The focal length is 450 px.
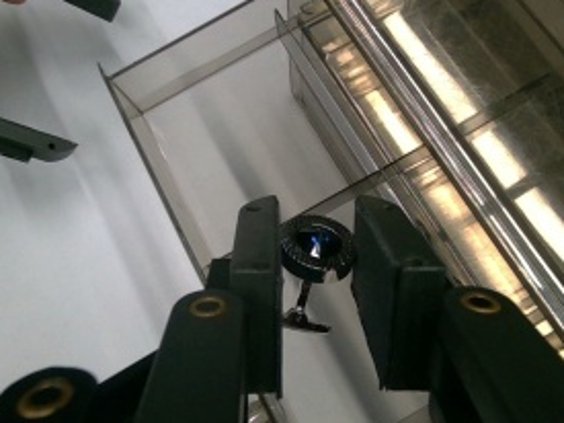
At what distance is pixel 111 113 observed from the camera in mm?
255

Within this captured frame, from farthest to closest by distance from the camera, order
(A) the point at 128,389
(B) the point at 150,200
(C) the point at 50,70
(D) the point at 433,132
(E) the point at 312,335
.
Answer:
(C) the point at 50,70 > (B) the point at 150,200 > (E) the point at 312,335 > (D) the point at 433,132 > (A) the point at 128,389

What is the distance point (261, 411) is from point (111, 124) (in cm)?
18.6

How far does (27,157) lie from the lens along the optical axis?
209 mm

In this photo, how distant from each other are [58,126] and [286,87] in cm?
13.3

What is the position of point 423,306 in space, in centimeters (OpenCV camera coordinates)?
(2.3, 1.6, 7.4)

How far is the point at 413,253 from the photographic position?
7.7cm

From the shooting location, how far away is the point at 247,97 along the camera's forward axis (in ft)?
0.831

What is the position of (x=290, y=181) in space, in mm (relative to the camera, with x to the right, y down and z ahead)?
(4, -16, 239)

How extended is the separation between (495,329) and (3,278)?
24.6cm

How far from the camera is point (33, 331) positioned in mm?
226

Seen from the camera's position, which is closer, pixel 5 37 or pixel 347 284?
pixel 347 284

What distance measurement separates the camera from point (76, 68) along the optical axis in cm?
26.4

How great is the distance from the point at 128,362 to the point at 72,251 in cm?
6.5

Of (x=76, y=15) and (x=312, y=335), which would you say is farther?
(x=76, y=15)

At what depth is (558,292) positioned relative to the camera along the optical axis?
4.48 inches

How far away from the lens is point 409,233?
3.30 inches

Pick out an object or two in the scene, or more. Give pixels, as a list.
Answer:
- small stud [312, 247]
